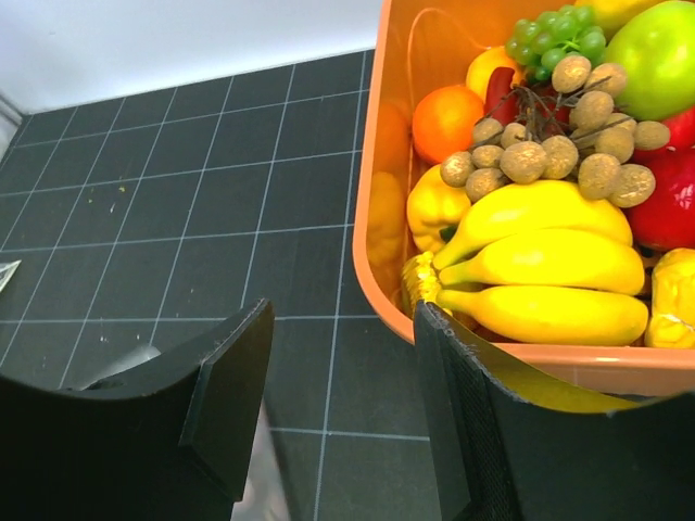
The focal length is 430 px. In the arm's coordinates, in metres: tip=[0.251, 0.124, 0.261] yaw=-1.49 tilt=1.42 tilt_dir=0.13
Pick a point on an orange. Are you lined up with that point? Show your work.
Orange: pixel (446, 119)
Going straight down, the gripper lands at: (430, 427)
Error right in the image ≈ 0.049 m
Error up in the image ≈ 0.242 m
Image right, in the arm's axes = (cos(yaw), sin(yaw)) = (cos(-1.49), sin(-1.49)) = (0.081, -0.997)
Image up, in the arm's axes = (-sin(yaw), cos(yaw)) = (0.997, 0.081)
Move = error right × image right + error up × image up = 0.049 × (0.081, -0.997) + 0.242 × (0.997, 0.081) = (0.245, -0.029) m
New position = tip + move = (0.251, 0.124) + (0.245, -0.029) = (0.496, 0.095) m
Distance to move = √(0.245² + (-0.029)²) = 0.247 m
Lined up (within 0.02 m)? 0.247 ≥ 0.02, so no
